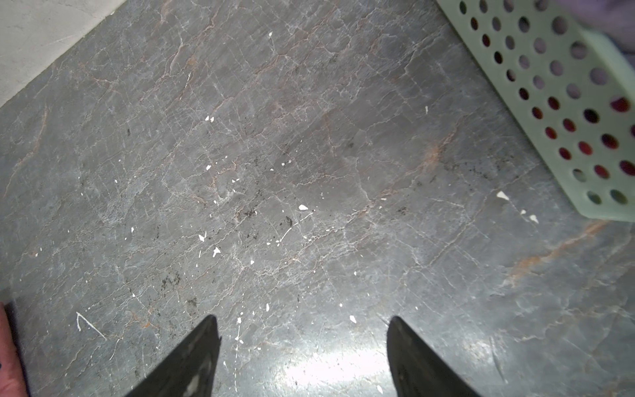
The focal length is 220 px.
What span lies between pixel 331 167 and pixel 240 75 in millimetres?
144

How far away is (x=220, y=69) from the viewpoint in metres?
0.26

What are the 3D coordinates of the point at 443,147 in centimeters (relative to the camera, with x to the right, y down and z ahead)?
(11.5, -4.0, 18.4)

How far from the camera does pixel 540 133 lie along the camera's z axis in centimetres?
15.2

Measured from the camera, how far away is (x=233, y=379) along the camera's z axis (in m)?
0.24

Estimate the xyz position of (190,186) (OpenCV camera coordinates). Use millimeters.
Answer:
(-134, -14, 263)

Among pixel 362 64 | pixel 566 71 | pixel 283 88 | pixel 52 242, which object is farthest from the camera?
pixel 52 242

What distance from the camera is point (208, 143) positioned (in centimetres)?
25.8

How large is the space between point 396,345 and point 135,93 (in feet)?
1.26

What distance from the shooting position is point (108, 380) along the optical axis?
0.960 ft

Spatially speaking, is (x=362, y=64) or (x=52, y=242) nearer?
(x=362, y=64)

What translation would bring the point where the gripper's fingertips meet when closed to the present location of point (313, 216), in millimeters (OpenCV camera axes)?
(9, -34, 122)

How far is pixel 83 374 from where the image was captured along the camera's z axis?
0.31m

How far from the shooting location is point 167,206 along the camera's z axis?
273 mm

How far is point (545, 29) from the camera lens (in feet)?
0.39

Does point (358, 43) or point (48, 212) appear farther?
point (48, 212)

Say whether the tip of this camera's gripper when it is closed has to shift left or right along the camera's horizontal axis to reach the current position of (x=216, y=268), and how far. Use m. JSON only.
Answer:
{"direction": "left", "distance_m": 0.096}

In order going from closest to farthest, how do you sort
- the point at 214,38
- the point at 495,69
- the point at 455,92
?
the point at 495,69, the point at 455,92, the point at 214,38

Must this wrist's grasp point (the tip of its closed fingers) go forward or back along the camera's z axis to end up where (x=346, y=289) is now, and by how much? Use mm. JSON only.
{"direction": "forward", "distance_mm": 110}

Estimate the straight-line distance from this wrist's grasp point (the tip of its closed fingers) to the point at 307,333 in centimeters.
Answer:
13.8

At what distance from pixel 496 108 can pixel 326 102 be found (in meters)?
0.14

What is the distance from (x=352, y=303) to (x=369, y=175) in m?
0.11

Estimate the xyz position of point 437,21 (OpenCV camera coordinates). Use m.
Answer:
(0.113, -0.141, 0.189)

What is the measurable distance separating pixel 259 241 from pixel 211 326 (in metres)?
0.15

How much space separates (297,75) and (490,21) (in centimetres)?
15.3

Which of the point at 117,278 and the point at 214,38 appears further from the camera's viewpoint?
the point at 117,278

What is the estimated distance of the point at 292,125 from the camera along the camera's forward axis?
227 mm
